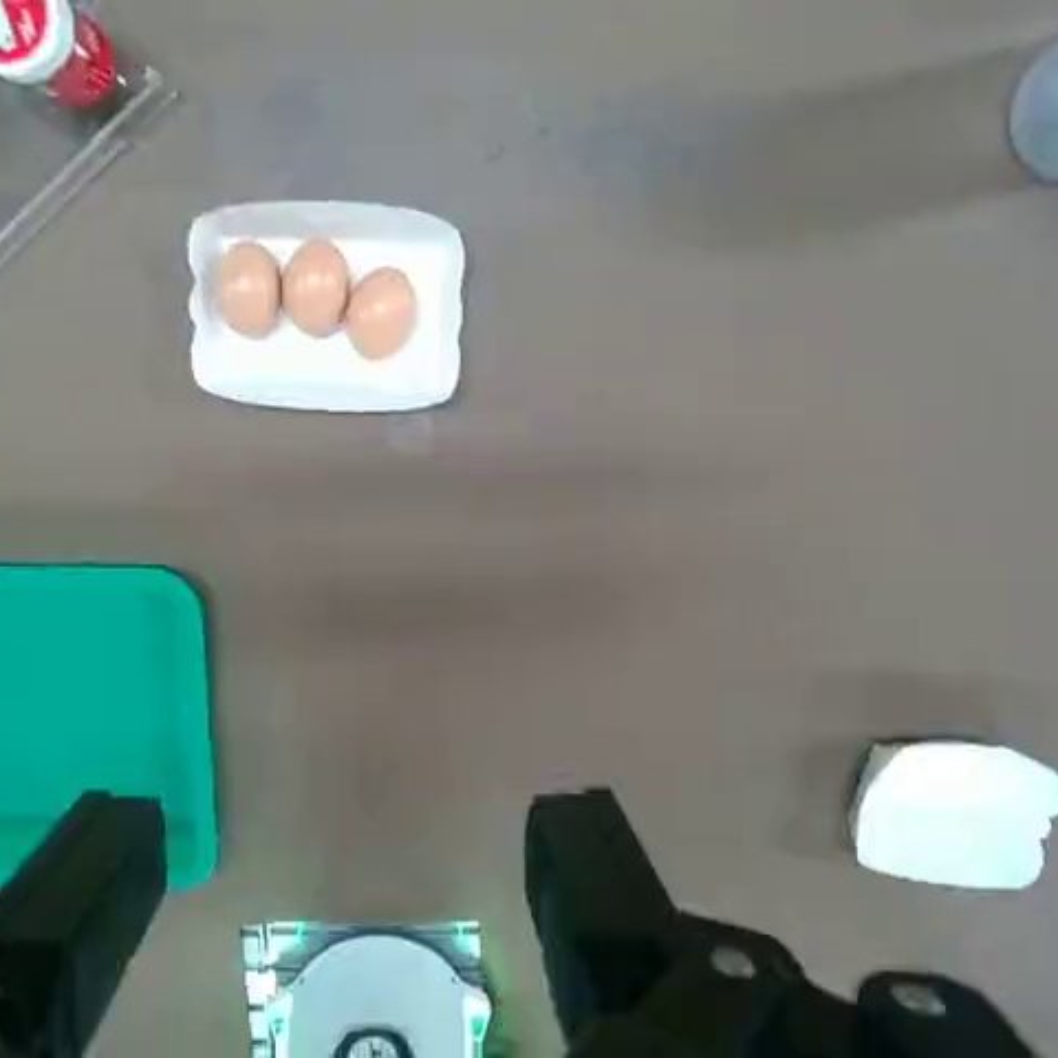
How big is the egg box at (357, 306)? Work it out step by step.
Real size ≈ 17.5 cm
Endpoints: (190, 306), (461, 306)
Apparent size = 461 - 190 = 271 px
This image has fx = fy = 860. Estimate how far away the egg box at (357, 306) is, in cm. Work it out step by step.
Distance = focal length * real size / apparent size = 860 * 17.5 / 271 = 55.5 cm
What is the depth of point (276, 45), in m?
0.52
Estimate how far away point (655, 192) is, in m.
0.54
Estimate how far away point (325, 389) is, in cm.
56.6
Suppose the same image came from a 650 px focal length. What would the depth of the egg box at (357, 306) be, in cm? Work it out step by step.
Distance = focal length * real size / apparent size = 650 * 17.5 / 271 = 42.0 cm
